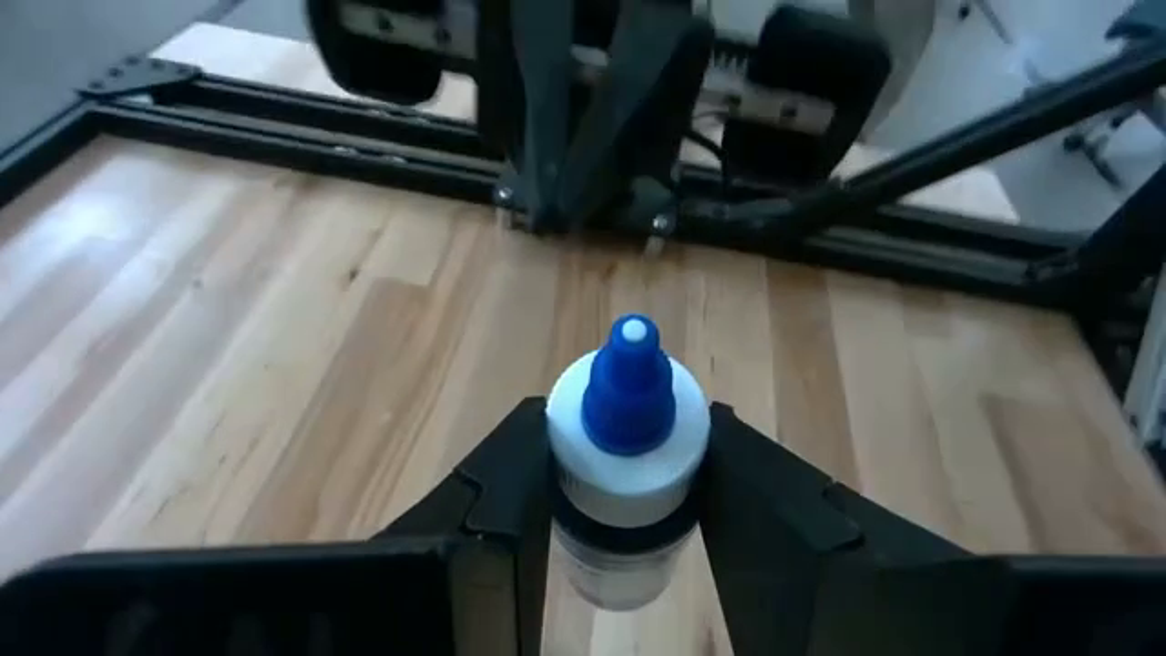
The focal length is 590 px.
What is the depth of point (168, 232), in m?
0.376
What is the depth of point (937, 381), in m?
0.372
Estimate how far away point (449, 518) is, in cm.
6.4
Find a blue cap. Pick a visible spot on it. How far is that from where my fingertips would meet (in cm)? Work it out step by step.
Where the fingertips would meet: at (642, 436), depth ≈ 11.0 cm
Blue cap: at (629, 401), depth ≈ 8.3 cm
Forward = object depth - fingertip depth = 8.3 - 11.0 = -2.7 cm
Right of the fingertips ≈ -0.4 cm
Down from the fingertips ≈ -0.9 cm
Straight-line distance = sqrt(forward^2 + right^2 + down^2) = sqrt((-2.7)^2 + (-0.4)^2 + (-0.9)^2) = 2.9 cm
